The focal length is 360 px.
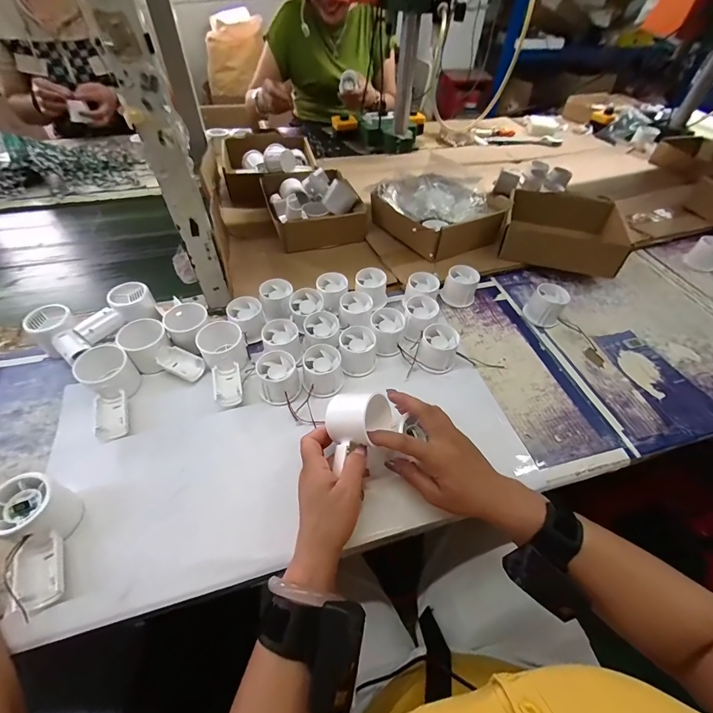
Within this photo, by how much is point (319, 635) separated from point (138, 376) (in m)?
0.391

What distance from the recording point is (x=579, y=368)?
0.541 meters

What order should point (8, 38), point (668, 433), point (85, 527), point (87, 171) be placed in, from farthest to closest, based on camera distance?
point (8, 38)
point (87, 171)
point (668, 433)
point (85, 527)

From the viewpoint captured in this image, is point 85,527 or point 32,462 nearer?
point 85,527

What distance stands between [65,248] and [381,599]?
88.4 centimetres

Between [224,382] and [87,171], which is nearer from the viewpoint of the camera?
[224,382]

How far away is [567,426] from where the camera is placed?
472 mm

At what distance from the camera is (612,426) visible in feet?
1.562

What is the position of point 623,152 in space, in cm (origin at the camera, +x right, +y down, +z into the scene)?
(83.1, -63.4, 110.7)

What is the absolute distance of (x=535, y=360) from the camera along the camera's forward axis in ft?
1.788

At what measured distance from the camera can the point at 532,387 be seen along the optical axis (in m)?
0.512

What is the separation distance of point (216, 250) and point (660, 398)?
0.682 m

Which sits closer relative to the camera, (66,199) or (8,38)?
(66,199)

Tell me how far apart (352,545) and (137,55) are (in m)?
0.547

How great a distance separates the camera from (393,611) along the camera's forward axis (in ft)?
1.656

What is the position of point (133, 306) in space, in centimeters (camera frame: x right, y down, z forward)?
(-33.4, -7.5, 53.2)

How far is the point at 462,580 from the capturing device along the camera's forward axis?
481mm

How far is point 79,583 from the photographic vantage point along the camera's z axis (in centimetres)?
34.2

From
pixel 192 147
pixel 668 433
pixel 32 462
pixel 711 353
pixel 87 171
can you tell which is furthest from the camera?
pixel 87 171

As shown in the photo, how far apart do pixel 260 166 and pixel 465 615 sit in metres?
0.935

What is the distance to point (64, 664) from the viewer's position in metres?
0.489

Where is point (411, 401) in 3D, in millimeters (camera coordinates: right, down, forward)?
(62, 51, 397)

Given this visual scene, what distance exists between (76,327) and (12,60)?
1.205 m
